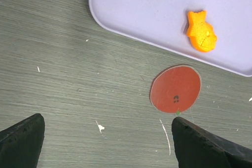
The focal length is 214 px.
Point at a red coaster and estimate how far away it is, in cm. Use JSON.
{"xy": [175, 89], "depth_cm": 32.8}
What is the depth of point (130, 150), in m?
0.346
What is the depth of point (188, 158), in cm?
11.7
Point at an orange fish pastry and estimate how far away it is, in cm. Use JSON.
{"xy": [200, 30], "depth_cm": 28.4}
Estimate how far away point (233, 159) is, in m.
0.075
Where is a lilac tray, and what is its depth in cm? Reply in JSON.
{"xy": [138, 4], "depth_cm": 26.5}
